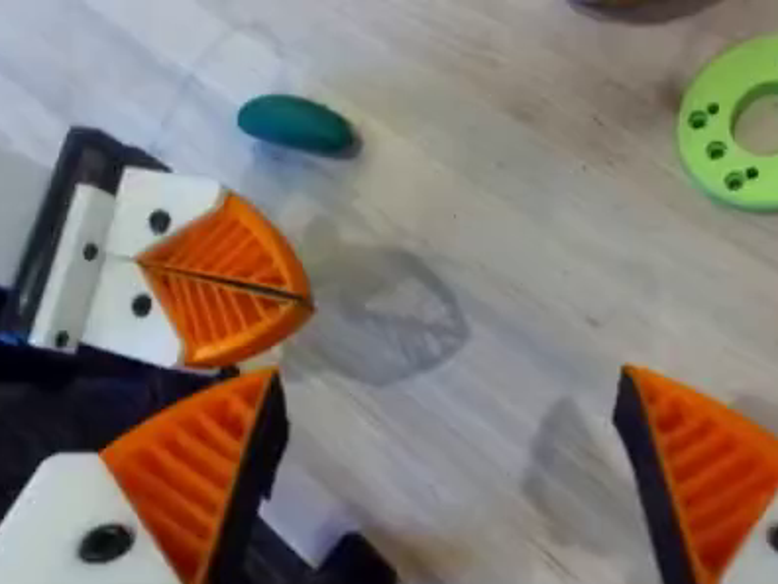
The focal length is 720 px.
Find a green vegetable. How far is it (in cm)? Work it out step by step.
Location: (297, 124)
Endpoints: (240, 109), (358, 138)
Size in the image = √((358 - 240)² + (138 - 109)²) = 122 px
True size ≈ 8.4 cm
Depth = focal length × true size / size in the image = 720 × 8.4 / 122 = 49.6 cm
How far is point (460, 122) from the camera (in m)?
0.452
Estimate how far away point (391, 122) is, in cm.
47.1
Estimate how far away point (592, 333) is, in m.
0.416
